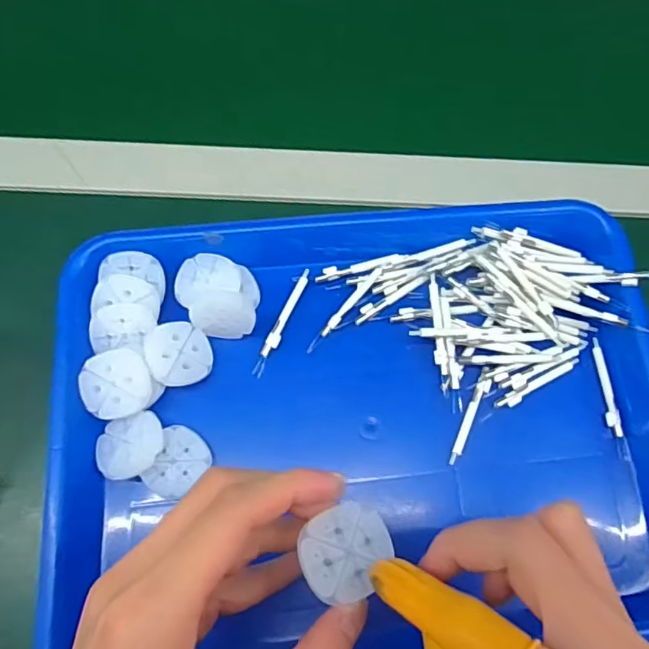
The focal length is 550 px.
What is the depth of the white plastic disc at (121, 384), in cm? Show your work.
Endpoints: (80, 398), (149, 371)
Real span ≈ 3.9 cm
Apparent span = √((149 - 80)² + (398 - 371)²) = 74 px
Depth = focal length × real span / apparent span = 550 × 3.9 / 74 = 29.0 cm
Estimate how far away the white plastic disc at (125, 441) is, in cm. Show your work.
Endpoints: (129, 416), (129, 479)
Real span ≈ 3.3 cm
Apparent span = 479 - 416 = 63 px
Depth = focal length × real span / apparent span = 550 × 3.3 / 63 = 28.8 cm
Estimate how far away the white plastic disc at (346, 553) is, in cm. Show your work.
Endpoints: (345, 500), (345, 605)
Real span ≈ 4.1 cm
Apparent span = 605 - 500 = 105 px
Depth = focal length × real span / apparent span = 550 × 4.1 / 105 = 21.5 cm
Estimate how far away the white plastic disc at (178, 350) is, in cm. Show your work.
Endpoints: (142, 355), (213, 355)
Real span ≈ 3.9 cm
Apparent span = 213 - 142 = 71 px
Depth = focal length × real span / apparent span = 550 × 3.9 / 71 = 30.2 cm
